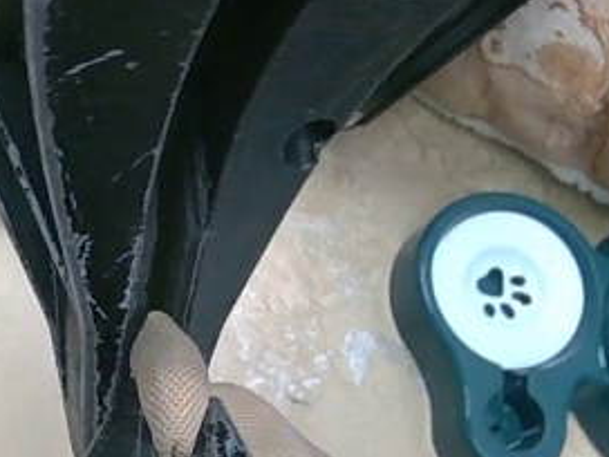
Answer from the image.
Out of the spot at (5, 137) and the spot at (410, 113), closest to the camera is the spot at (5, 137).
Ranking the spot at (572, 339) and the spot at (227, 200) by depth, the farther comes out as the spot at (572, 339).
From the camera, the spot at (57, 292) is more distant than the spot at (124, 12) by 7.1 centimetres.
The depth of the spot at (52, 122) is 10.9 centimetres.
